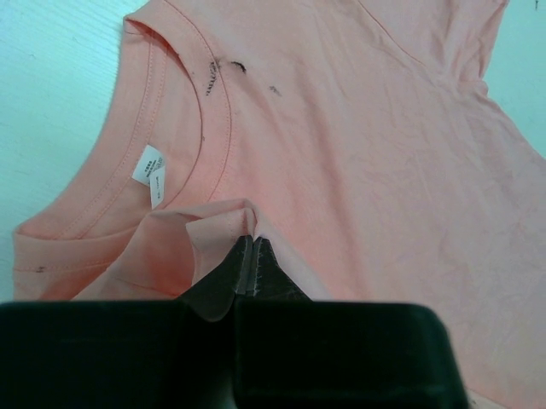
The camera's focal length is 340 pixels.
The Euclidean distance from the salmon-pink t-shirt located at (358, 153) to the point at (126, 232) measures 19.2cm.
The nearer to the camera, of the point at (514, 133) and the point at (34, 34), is the point at (34, 34).
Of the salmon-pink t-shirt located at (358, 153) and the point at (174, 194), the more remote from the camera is the salmon-pink t-shirt located at (358, 153).
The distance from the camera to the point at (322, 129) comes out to 26.8cm.
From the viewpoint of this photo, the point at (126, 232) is 22.3cm away.
